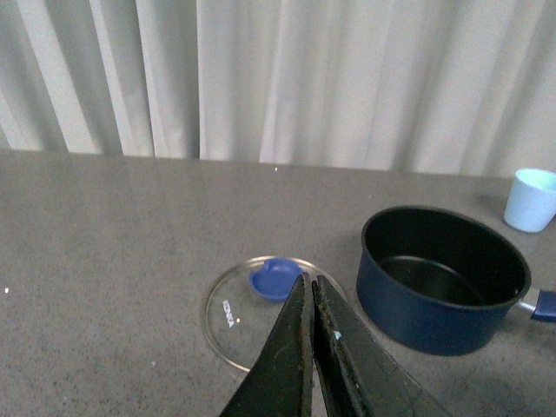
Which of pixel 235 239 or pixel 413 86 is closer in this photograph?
pixel 235 239

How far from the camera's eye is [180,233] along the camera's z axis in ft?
1.744

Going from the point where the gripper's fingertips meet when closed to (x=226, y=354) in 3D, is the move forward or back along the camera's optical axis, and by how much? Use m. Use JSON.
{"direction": "forward", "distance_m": 0.247}

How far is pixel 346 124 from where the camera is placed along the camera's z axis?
0.689 metres

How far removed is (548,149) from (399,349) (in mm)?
597

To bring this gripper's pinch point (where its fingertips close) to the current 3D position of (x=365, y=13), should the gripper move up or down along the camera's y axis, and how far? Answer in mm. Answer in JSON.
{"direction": "up", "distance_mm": 356}

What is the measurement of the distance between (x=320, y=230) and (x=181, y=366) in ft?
0.952

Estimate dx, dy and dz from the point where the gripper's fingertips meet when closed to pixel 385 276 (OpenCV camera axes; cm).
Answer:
(9.7, 4.1, 23.9)

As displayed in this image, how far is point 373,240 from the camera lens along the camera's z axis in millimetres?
435

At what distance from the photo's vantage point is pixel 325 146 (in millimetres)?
735

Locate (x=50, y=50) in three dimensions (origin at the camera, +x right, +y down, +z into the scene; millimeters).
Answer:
(-420, -302, 637)

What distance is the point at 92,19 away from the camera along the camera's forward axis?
61.8 centimetres

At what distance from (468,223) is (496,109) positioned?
38.1 centimetres

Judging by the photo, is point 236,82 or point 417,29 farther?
point 236,82

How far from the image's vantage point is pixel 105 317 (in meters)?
0.389

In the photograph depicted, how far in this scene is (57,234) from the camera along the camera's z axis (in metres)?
0.525

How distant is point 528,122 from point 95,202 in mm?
821

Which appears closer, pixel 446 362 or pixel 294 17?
pixel 446 362

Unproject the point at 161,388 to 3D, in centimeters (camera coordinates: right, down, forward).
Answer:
(-10.7, 16.2, 31.8)

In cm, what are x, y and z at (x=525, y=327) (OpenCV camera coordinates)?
(28.3, 13.0, 39.2)

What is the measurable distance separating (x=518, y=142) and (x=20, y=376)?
865mm

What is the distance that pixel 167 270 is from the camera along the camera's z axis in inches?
18.11

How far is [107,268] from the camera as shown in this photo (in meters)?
0.461

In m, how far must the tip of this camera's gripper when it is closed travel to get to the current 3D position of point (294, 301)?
0.018

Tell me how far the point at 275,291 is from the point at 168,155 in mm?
482

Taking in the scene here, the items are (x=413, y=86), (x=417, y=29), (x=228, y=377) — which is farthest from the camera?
(x=413, y=86)

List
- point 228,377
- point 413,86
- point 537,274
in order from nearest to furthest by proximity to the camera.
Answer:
point 228,377, point 537,274, point 413,86
